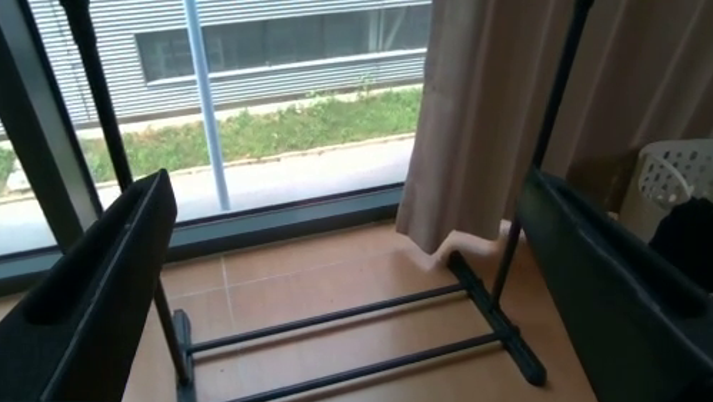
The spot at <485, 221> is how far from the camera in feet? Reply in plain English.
Measured from the camera, the spot at <485, 221> is 4.2 feet away.
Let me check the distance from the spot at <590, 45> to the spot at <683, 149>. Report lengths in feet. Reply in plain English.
Measured in 3D, the distance from the spot at <590, 45> to the spot at <683, 149> is 1.6 feet.
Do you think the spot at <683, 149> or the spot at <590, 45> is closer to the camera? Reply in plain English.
Comparing how far the spot at <683, 149> and the spot at <590, 45> are from the camera, the nearer is the spot at <590, 45>.
